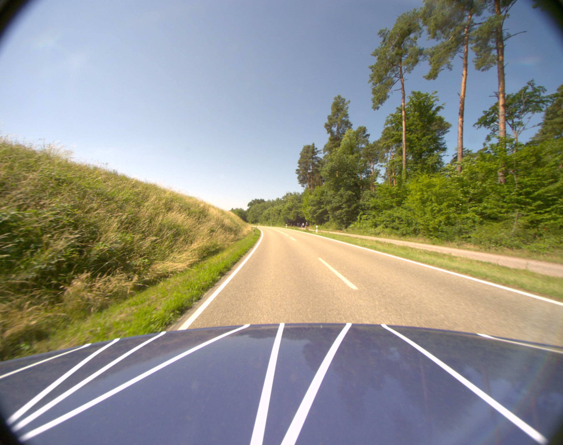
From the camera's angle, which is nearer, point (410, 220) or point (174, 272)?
point (174, 272)

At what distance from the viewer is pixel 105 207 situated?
7.40 m

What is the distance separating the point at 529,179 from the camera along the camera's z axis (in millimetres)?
13124

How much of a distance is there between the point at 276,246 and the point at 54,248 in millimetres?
10750

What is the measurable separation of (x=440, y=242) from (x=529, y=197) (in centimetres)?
552

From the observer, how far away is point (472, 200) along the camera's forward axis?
17.5 meters

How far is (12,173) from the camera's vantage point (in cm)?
562

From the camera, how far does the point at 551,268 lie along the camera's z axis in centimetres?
794

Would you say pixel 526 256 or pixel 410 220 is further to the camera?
pixel 410 220

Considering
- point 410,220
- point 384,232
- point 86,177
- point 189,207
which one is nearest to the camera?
point 86,177

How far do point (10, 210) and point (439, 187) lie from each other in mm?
21503

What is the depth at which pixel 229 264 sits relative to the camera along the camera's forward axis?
7.42m

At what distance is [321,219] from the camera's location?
47777 millimetres

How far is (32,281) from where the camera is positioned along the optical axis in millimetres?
3948

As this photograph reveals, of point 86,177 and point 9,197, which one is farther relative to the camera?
point 86,177

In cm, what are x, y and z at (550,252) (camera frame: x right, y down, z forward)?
(1429, 148, 1056)

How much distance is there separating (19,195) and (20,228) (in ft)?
4.58

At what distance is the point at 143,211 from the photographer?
31.2ft

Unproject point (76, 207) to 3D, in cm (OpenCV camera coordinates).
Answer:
(-698, -58, 669)

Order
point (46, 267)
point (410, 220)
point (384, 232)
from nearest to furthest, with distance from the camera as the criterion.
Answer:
point (46, 267) → point (410, 220) → point (384, 232)

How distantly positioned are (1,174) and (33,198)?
0.77 meters

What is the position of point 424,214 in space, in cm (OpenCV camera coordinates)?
(1191, -88, 1664)

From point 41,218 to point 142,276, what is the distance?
2.73 m
